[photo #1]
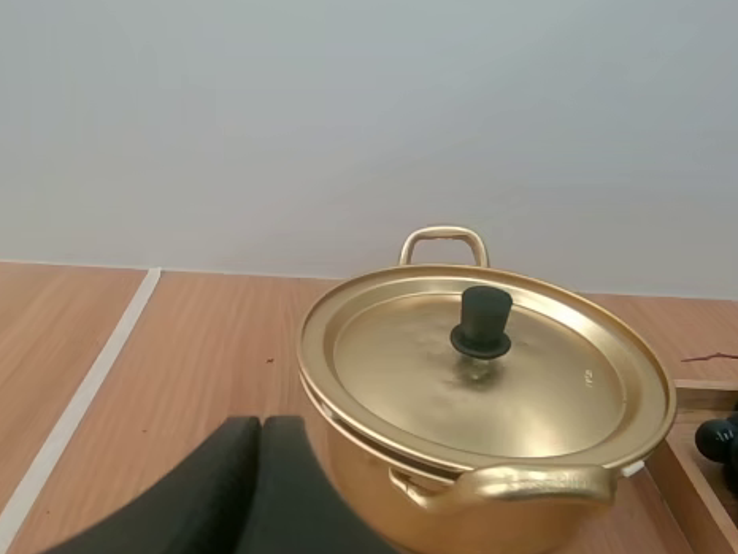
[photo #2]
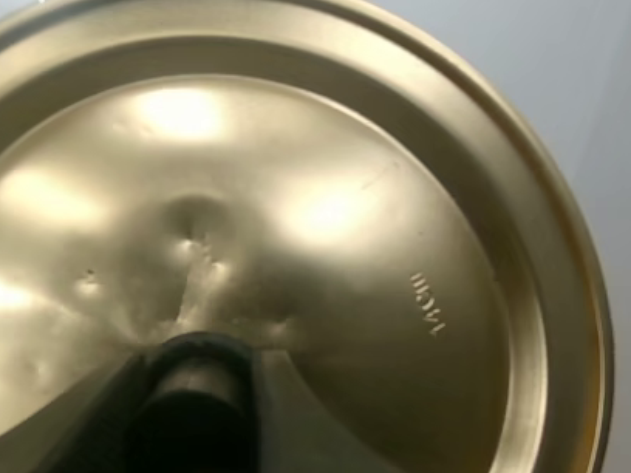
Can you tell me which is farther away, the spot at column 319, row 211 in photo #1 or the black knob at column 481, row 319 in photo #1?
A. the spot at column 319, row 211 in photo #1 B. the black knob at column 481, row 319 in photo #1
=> A
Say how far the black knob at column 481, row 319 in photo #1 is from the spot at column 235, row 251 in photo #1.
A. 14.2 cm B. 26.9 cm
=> B
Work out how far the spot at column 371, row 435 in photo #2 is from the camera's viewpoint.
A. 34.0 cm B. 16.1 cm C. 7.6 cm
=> B
